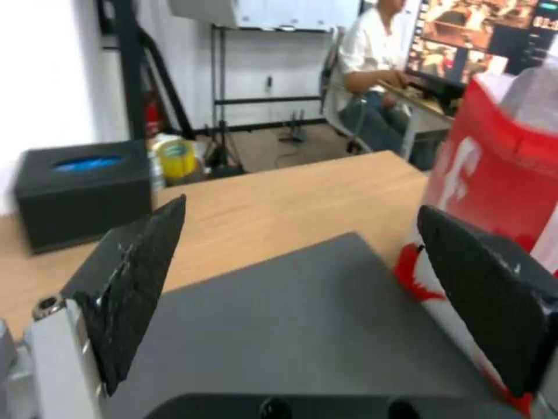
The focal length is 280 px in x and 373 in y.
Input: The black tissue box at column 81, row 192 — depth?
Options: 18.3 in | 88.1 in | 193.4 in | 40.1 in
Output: 18.3 in
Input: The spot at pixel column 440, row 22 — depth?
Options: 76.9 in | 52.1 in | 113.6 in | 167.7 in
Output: 52.1 in
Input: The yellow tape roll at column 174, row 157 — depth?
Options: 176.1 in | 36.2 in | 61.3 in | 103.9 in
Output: 36.2 in
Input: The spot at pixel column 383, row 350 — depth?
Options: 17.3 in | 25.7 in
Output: 17.3 in
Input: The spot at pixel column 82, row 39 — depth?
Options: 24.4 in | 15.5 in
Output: 24.4 in
